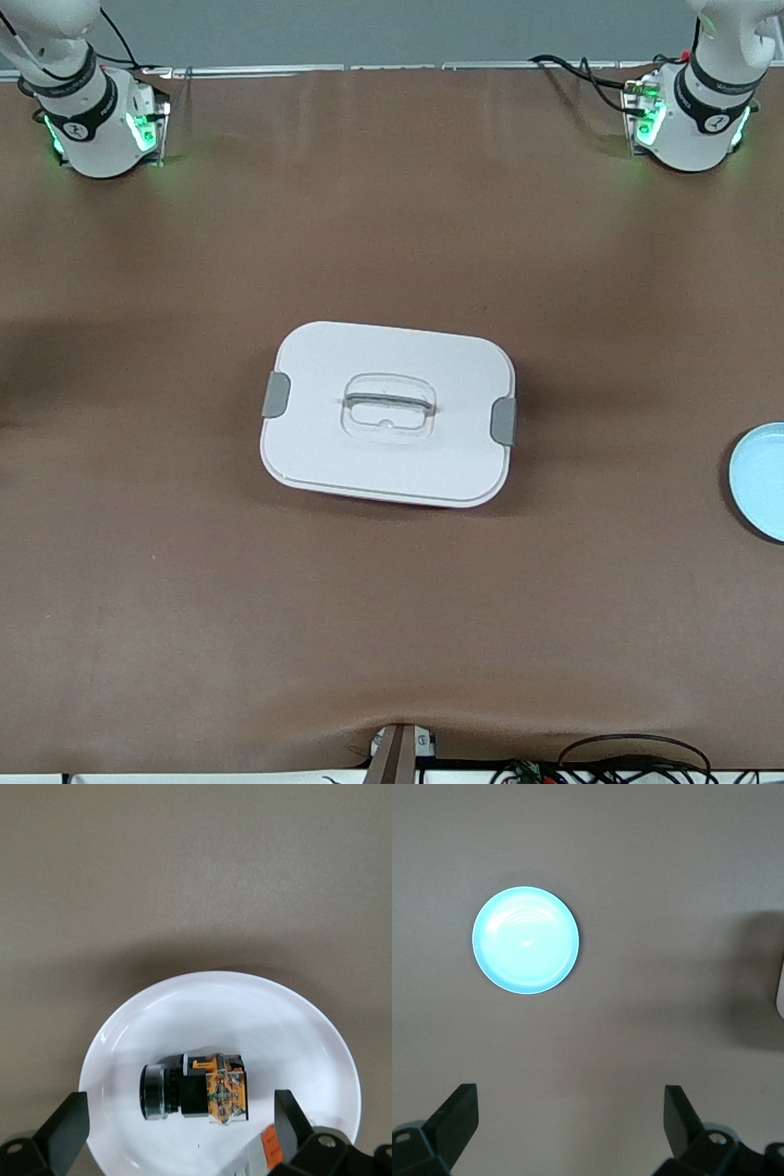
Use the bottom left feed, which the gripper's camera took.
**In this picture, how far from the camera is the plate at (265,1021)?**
about 21.0cm

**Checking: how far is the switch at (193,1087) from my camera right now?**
about 19.5cm

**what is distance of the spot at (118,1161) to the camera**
about 22.8cm

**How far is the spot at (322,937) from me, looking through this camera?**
about 20.5cm

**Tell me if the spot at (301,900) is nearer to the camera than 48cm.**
yes

